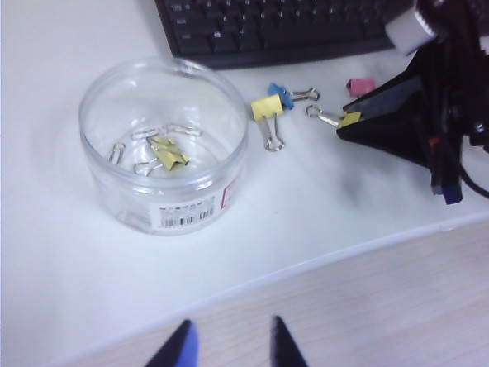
How far apart sideways are the gripper tips and the blue clip at <310, 94>, and in what direction?
a) right: 4.4 cm
b) left: 4.4 cm
Answer: a
how far is the hand from the pink clip at <358, 87> at the finger tips
a) 46.3 cm
b) 20.9 cm
c) 31.1 cm
Answer: c
